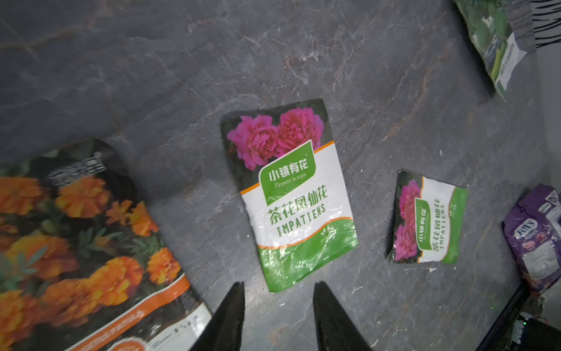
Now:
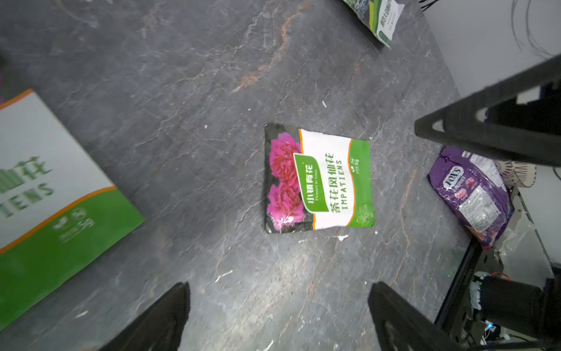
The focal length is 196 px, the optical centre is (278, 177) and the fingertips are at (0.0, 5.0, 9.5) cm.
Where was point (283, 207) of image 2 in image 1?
[405, 244]
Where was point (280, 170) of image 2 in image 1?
[406, 213]
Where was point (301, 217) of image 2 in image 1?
[414, 253]
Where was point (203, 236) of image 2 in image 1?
[349, 258]
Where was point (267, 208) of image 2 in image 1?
[393, 243]
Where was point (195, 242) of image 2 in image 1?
[344, 263]
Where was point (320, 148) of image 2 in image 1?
[432, 194]
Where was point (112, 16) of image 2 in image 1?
[316, 73]
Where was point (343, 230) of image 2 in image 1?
[434, 263]
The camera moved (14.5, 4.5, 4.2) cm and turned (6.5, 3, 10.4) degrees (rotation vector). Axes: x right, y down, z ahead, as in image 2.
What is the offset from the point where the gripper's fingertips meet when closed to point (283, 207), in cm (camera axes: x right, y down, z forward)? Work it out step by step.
Match in image 1: (405, 244)
Lens distortion: small
Corrected for the turn = (405, 244) rotated by (-6.5, -3, -10.4) degrees = (407, 243)
Disparity in x = 407 - 283 = 124 px
Pixels from centre = 407 - 278 = 129 px
Depth = (focal length * move right - pixels from centre * move ahead) / disparity = (196 * 14.5 - 129 * 4.2) / 124 = (2842 - 541.8) / 124 = 2300.2 / 124 = 18.5 cm
Right of the camera = (x - centre x) * depth / focal length = (283 - 278) * 18.5 / 196 = 0.5 cm
Down from the camera = (y - centre y) * depth / focal length = (207 - 177) * 18.5 / 196 = 2.8 cm
From the fingertips = (right, down, depth) - fingertips = (0.5, 2.8, 18.5) - (0.0, 5.0, 9.5) = (0.5, -2.2, 9.0) cm
Between the fingers? no
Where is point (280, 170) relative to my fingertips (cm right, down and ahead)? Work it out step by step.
Match in image 1: (406, 213)
Lens distortion: small
Corrected for the turn = (406, 213) rotated by (-6.5, -3, -10.4) degrees = (401, 212)
Disparity in x = 401 - 280 = 121 px
Pixels from centre = 401 - 278 = 123 px
Depth = (focal length * move right - pixels from centre * move ahead) / disparity = (196 * 14.5 - 123 * 4.2) / 121 = (2842 - 516.6) / 121 = 2325.4 / 121 = 19.2 cm
Right of the camera = (x - centre x) * depth / focal length = (280 - 278) * 19.2 / 196 = 0.2 cm
Down from the camera = (y - centre y) * depth / focal length = (170 - 177) * 19.2 / 196 = -0.7 cm
From the fingertips = (right, down, depth) - fingertips = (0.2, -0.7, 19.2) - (0.0, 5.0, 9.5) = (0.2, -5.7, 9.7) cm
Between the fingers? no
